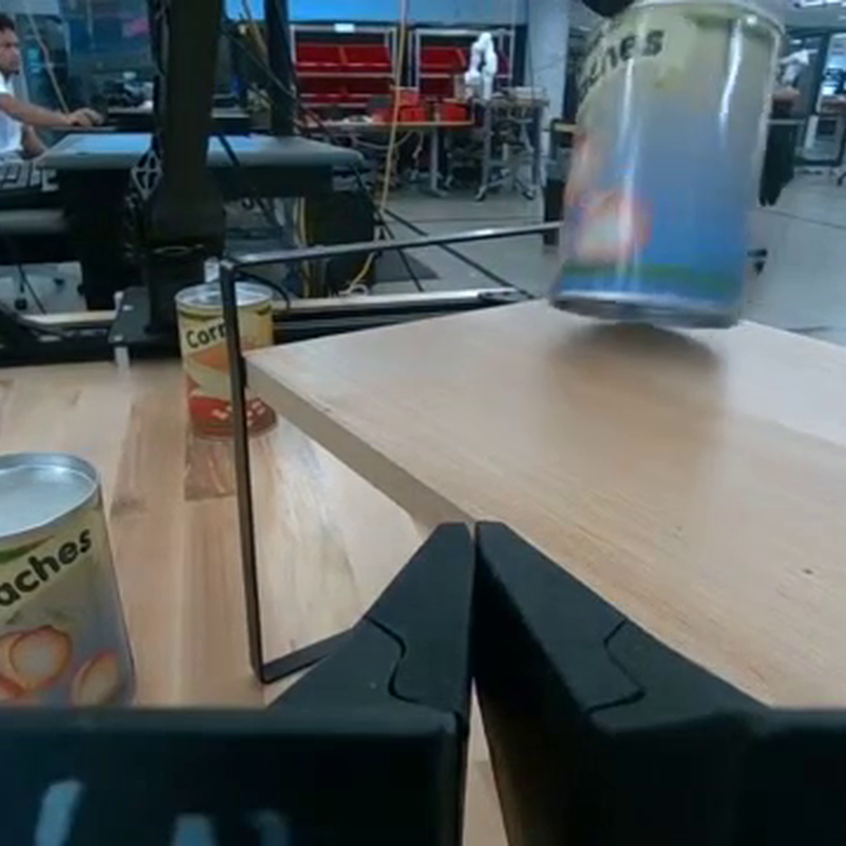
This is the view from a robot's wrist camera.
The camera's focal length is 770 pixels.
[request] Which way in the image, up or down, should the robot move the blue-label tin at (680,66) to put it at the silver lid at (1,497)?
[reply] Down
[request] With respect to the blue-label tin at (680,66), is the silver lid on the right or the left as seen in the photo?
[reply] Left
[request] If the camera-carrying gripper advances 38cm, do the fingertips travel past the point even with the silver lid?
[reply] Yes
